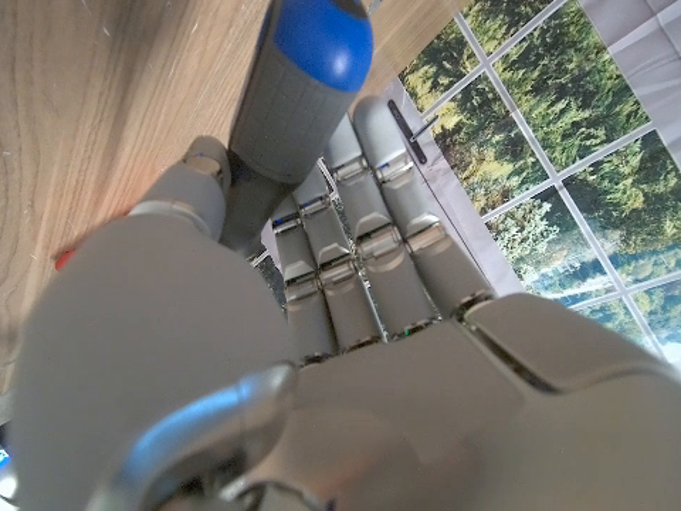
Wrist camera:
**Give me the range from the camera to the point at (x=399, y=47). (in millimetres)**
463mm

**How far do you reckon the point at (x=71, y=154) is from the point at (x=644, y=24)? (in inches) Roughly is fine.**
25in

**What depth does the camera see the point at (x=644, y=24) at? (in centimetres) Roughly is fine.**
43cm

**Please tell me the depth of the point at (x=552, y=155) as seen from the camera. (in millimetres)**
513mm

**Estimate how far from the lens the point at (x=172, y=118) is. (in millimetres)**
251mm

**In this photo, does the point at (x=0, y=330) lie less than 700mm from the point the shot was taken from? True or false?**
true

